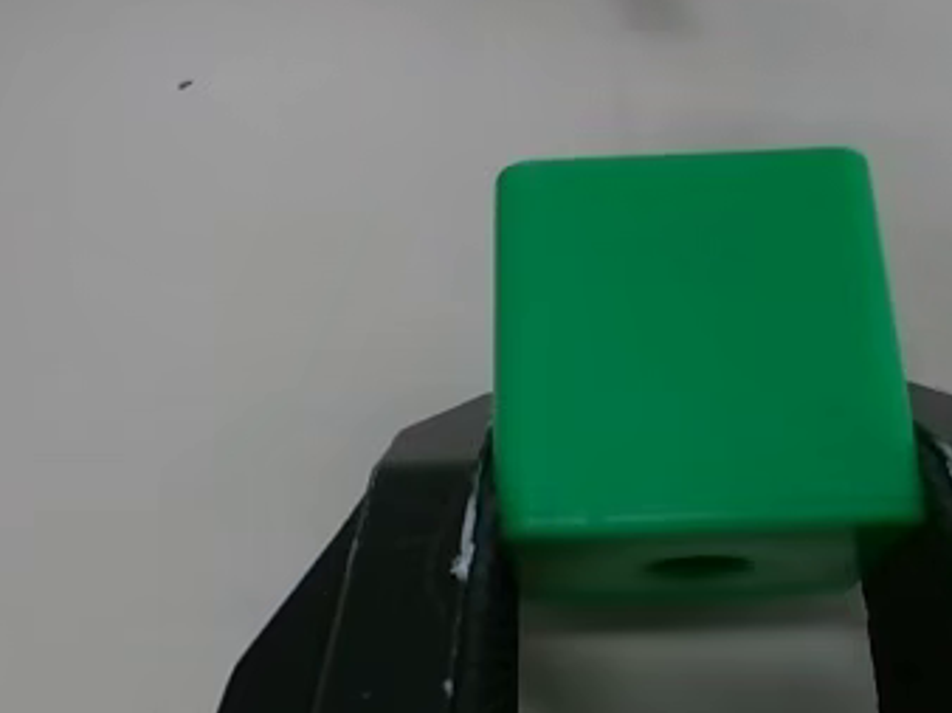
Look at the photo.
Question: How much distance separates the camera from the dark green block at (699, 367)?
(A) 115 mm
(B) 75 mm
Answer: B

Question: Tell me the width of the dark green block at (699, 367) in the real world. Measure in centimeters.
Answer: 2.7 cm.

